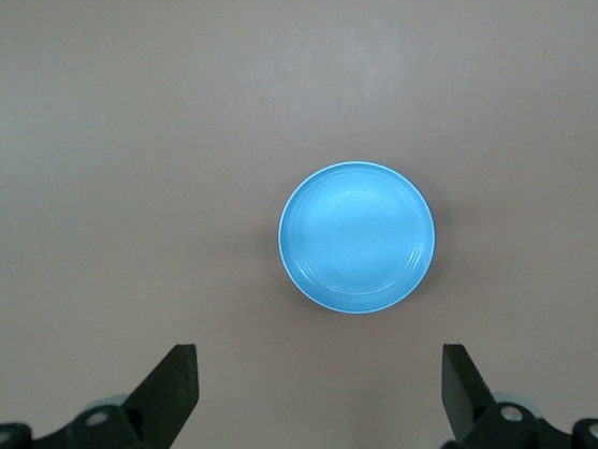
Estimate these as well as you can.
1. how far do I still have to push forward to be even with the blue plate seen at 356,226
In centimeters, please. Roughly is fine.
38 centimeters.
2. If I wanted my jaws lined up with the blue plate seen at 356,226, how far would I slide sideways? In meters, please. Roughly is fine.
Right 0.02 meters.
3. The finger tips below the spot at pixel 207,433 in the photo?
No.
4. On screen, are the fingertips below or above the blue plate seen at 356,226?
Below.
